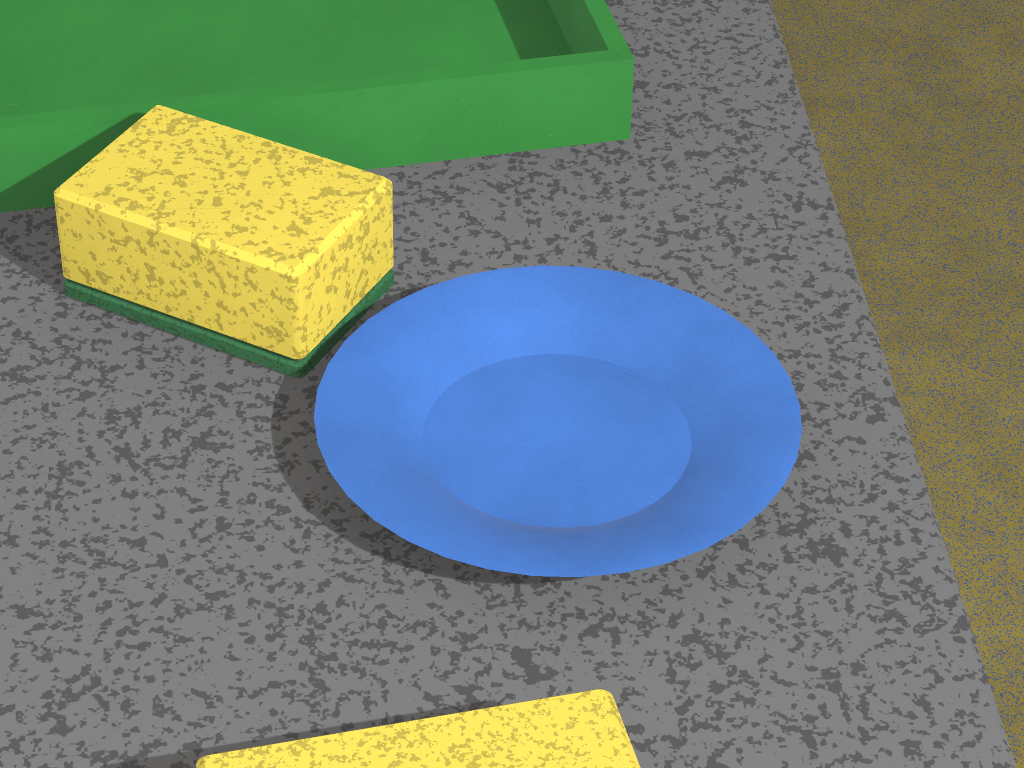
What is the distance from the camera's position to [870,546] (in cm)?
71.3

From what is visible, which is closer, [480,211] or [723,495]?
[723,495]

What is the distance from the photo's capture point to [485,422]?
0.75 meters

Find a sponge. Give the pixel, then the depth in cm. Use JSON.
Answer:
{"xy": [227, 239], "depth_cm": 75.2}

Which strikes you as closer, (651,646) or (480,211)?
(651,646)

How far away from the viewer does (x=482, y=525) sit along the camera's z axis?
2.303 ft

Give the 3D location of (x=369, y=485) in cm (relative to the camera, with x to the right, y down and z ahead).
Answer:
(-4.0, 2.8, 71.0)

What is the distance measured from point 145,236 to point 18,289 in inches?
2.36

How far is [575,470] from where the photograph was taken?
73.0 centimetres

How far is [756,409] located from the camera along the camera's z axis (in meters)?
0.74

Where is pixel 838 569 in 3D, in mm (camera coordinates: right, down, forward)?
(90, 51, 705)

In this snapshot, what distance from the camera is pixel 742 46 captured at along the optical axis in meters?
0.92

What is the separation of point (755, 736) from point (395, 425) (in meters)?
0.15

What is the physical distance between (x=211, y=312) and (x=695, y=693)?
0.20 meters

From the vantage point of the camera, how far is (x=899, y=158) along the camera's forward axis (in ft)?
7.75

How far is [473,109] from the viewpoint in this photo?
0.85 meters

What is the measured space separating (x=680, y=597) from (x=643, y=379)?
9.0cm

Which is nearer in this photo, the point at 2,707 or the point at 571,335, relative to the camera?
the point at 2,707
